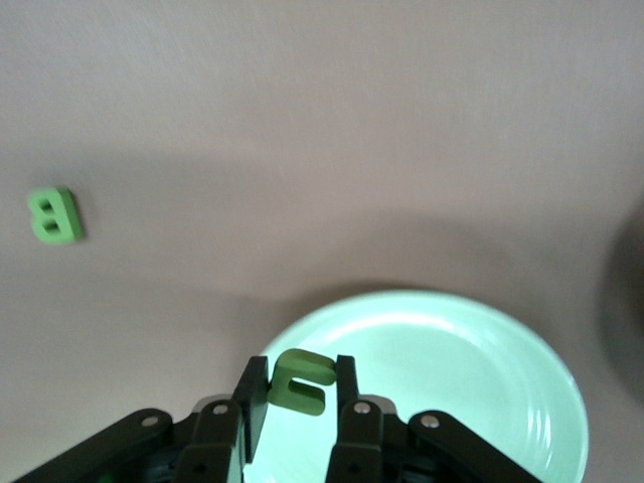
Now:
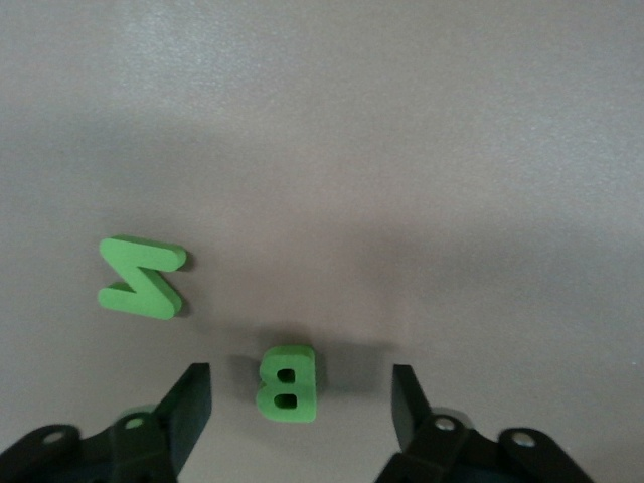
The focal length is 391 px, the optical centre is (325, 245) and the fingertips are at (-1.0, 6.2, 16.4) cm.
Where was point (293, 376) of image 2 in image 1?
[52, 207]
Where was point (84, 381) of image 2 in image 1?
out of view
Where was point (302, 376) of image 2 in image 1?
[56, 207]
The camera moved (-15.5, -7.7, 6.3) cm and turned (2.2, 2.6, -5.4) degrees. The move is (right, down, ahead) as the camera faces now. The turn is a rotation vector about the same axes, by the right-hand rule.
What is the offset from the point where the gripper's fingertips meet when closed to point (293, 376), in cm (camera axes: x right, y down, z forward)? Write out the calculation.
In image 1: (52, 207)
Lens distortion: small
Without the rotation = (52, 207) rotated by (-2.2, -2.6, 5.4) degrees = (30, 194)
Shift in x = 30 - 293 = -263 px
Pixels from centre = 30 - 325 = -295 px
Depth = (focal length * move right - pixels from centre * move ahead) / shift = (391 * (-15.5) - (-295) * 6.3) / (-263) = (-6060.5 - (-1858.5)) / (-263) = -4202 / (-263) = 16.0 cm
Right of the camera = (x - centre x) * depth / focal length = (293 - 325) * 16.0 / 391 = -1.3 cm
Down from the camera = (y - centre y) * depth / focal length = (376 - 245) * 16.0 / 391 = 5.4 cm
Offset = (right, down, depth) - fingertips = (-1.3, 5.4, 16.0) - (-1.0, 6.2, 16.4) = (-0.3, -0.8, -0.4) cm
Would closing now pinch that exact spot? yes
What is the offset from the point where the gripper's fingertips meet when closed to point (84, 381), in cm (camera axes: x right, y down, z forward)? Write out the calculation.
In image 1: out of view, so can't triangulate
Estimated depth: about 17.3 cm
Right of the camera: about -10.8 cm
Down from the camera: about 6.1 cm
Offset = (right, down, depth) - fingertips = (-10.8, 6.1, 17.3) - (-1.0, 6.2, 16.4) = (-9.8, -0.1, 0.9) cm
Would closing now pinch that exact spot? no
